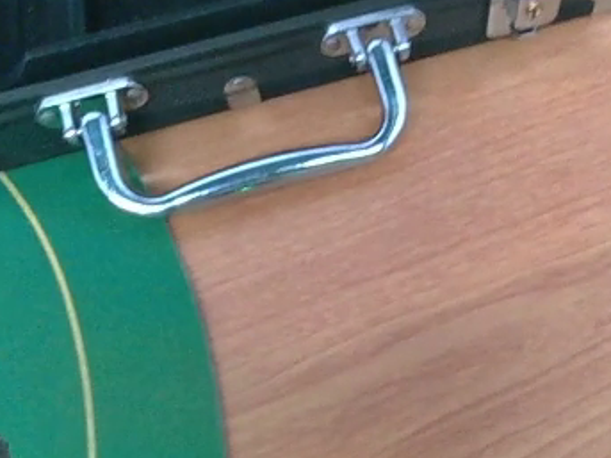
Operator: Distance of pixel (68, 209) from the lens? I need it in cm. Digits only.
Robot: 24
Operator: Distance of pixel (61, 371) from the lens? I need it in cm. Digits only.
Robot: 21
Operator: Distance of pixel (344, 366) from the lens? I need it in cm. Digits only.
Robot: 20
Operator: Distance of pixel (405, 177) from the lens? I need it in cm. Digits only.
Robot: 23
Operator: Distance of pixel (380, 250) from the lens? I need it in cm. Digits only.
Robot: 22
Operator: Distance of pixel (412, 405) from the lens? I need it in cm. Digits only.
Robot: 19
